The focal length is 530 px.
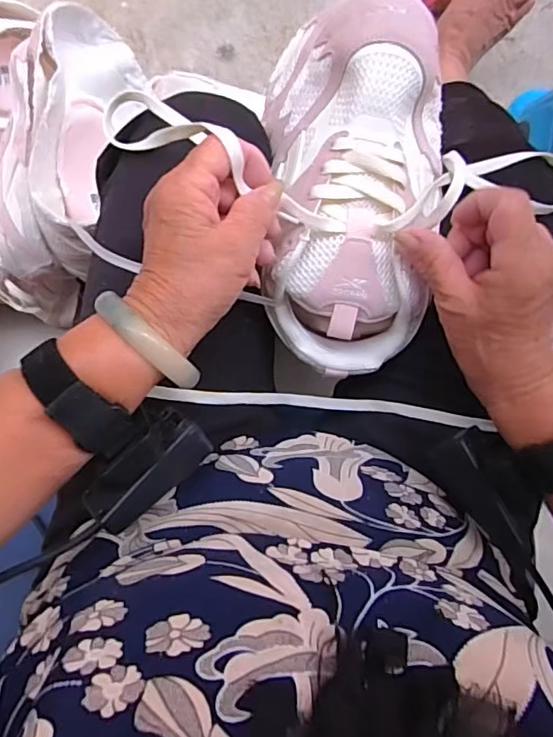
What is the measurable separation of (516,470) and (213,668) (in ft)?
0.641

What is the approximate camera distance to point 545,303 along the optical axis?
27.9 centimetres

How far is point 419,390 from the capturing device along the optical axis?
377 millimetres

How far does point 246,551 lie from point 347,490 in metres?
0.086

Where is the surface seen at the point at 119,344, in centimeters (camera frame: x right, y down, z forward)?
(-7.5, -1.2, 25.1)

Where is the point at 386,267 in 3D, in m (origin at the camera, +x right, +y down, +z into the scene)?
(0.069, -0.063, 0.330)

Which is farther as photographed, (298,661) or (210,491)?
(210,491)

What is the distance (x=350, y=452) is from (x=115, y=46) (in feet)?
1.358

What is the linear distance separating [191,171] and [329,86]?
0.427ft

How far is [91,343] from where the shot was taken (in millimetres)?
253

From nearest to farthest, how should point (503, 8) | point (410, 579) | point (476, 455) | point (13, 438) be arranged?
1. point (13, 438)
2. point (410, 579)
3. point (476, 455)
4. point (503, 8)

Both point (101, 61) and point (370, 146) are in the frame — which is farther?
point (101, 61)

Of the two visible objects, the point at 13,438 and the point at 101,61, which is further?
the point at 101,61

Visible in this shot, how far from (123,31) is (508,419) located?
28.23 inches

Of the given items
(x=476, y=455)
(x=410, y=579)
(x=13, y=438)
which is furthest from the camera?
(x=476, y=455)

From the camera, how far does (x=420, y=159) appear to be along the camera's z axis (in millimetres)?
344

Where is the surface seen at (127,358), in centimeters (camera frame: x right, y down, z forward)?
(-7.0, -0.5, 25.0)

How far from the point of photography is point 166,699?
18.8cm

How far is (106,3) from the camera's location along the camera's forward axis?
2.314 ft

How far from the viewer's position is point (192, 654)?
20.5 cm

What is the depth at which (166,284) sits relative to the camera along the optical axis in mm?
257

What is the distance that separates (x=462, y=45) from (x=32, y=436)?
633mm

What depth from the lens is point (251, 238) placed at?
0.893 feet
